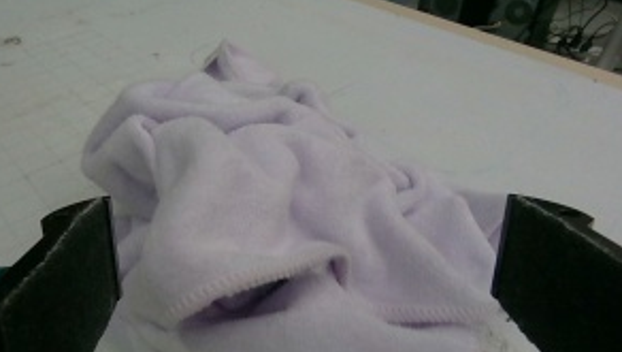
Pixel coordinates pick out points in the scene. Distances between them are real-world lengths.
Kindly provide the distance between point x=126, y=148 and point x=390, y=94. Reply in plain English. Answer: The distance separating point x=126, y=148 and point x=390, y=94 is roughly 24.4 centimeters.
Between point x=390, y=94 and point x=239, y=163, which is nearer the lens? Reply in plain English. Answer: Checking point x=239, y=163 against point x=390, y=94, the one with less depth is point x=239, y=163.
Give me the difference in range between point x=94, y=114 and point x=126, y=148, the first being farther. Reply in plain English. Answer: Depth-wise, point x=94, y=114 exceeds point x=126, y=148 by 14.8 centimeters.
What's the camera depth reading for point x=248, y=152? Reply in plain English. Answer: The distance between the lens and point x=248, y=152 is 18.4 centimeters.
